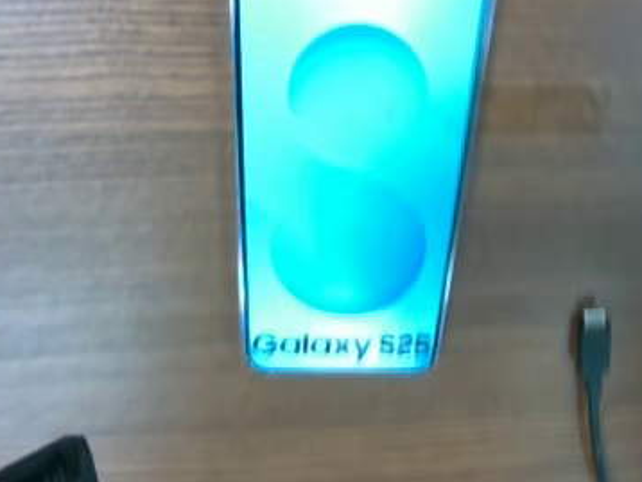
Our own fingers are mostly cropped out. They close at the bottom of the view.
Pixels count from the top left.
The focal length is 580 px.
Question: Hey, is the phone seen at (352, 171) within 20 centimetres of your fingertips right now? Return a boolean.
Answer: true

